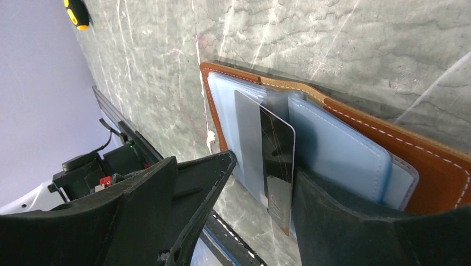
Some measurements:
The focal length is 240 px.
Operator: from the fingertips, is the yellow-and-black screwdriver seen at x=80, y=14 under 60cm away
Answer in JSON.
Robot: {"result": true}
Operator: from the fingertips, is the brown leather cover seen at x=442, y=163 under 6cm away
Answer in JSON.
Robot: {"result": false}
